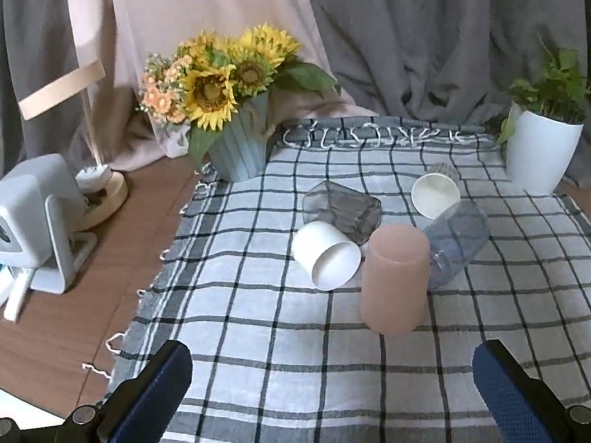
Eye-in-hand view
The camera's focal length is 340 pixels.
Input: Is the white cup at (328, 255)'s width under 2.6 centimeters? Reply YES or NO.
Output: NO
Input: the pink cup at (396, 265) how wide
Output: roughly 6.3 centimeters
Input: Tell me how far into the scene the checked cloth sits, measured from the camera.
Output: roughly 31.0 centimeters
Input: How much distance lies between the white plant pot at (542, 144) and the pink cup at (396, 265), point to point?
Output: roughly 38.8 centimeters
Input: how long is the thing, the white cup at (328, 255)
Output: roughly 8.5 centimeters
